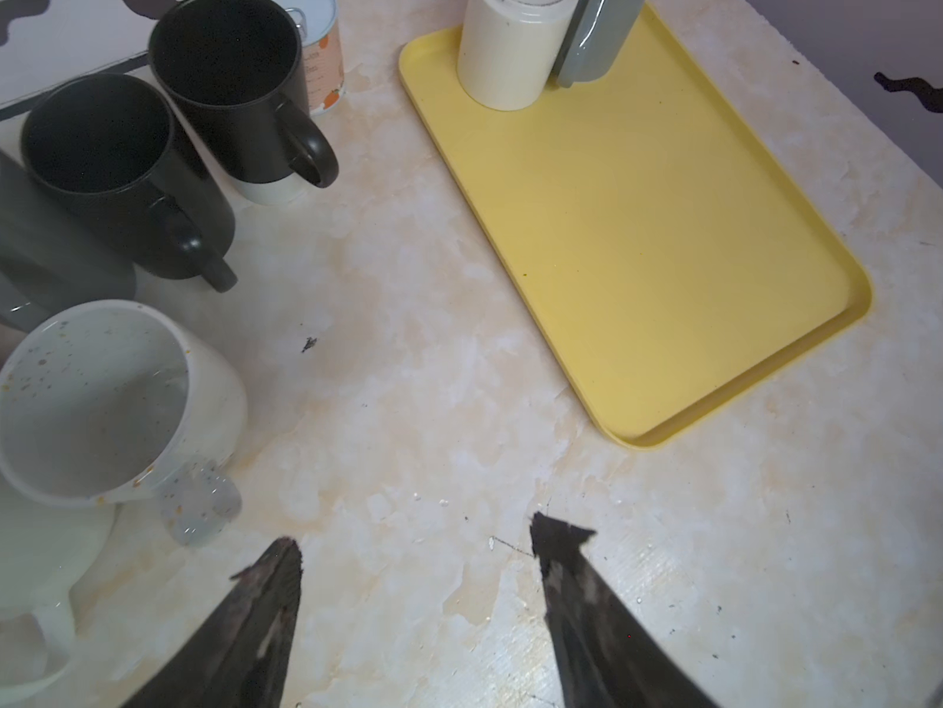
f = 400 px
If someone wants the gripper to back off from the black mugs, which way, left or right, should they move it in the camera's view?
Right
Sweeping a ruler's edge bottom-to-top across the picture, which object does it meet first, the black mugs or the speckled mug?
The speckled mug
